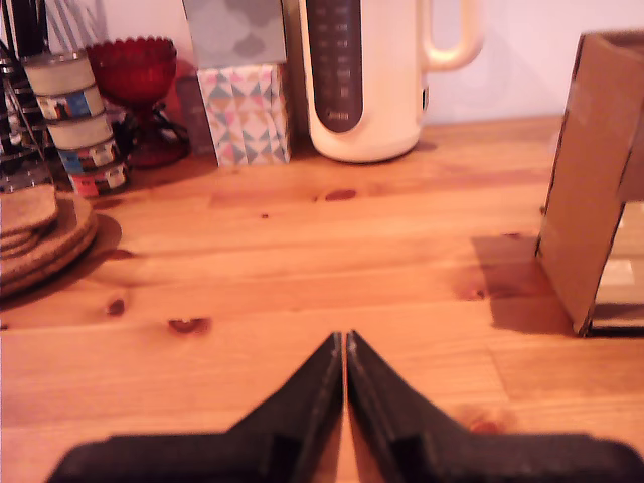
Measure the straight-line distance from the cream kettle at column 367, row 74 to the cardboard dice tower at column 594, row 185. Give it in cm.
29.7cm
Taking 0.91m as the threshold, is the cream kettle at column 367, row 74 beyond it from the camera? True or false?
false
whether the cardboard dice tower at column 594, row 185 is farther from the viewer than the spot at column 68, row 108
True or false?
false
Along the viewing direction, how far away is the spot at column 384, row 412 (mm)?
83mm
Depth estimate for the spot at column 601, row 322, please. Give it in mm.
295mm
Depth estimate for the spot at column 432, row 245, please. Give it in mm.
407mm
